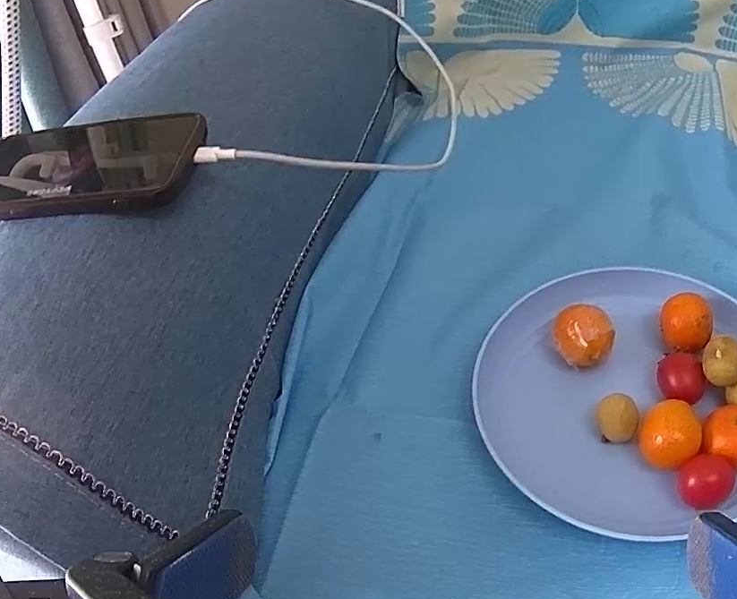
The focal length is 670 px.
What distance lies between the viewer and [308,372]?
16.91 inches

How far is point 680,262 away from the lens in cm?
43.1

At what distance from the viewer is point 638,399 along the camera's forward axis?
1.174 ft

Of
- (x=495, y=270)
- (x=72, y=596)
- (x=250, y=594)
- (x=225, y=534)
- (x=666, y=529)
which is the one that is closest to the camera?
(x=72, y=596)

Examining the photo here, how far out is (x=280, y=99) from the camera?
451 mm

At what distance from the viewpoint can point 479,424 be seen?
0.343 meters

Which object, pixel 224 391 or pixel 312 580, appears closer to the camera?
pixel 312 580

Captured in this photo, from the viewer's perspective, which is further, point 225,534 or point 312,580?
point 312,580

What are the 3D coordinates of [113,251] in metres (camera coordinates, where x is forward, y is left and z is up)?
(0.322, 0.130, 0.026)

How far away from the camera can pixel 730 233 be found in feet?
1.448

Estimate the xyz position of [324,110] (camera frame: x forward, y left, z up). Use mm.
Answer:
(491, 36, 142)

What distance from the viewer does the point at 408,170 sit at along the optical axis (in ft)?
1.814

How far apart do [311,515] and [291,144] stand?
242 millimetres

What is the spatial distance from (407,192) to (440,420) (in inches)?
8.70

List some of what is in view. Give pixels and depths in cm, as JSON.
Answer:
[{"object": "pale blue plate", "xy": [521, 403], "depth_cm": 36.7}]

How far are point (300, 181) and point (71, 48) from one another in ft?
1.850

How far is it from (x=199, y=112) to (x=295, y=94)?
0.286 ft

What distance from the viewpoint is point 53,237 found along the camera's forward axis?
323 mm
